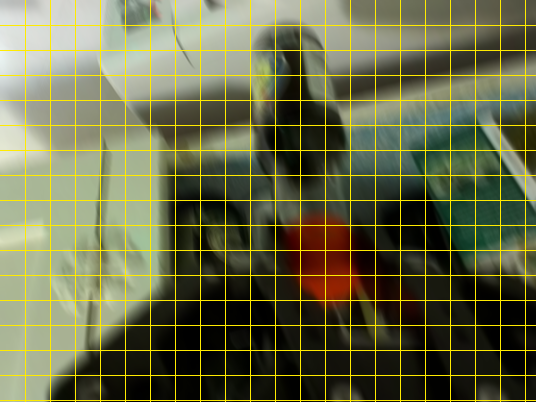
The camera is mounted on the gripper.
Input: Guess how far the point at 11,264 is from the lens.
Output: 28.9 cm
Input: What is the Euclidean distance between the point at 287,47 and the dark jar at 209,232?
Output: 17.2 cm
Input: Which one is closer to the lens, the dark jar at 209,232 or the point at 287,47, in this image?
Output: The point at 287,47
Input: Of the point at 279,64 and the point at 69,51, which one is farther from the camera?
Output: The point at 69,51
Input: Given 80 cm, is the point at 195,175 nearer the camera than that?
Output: Yes
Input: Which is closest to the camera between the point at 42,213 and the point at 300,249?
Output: The point at 300,249
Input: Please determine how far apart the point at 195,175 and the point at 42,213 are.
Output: 12.5 cm
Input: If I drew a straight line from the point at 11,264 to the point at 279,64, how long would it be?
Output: 23.7 cm
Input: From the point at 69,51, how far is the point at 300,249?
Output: 63.4 cm
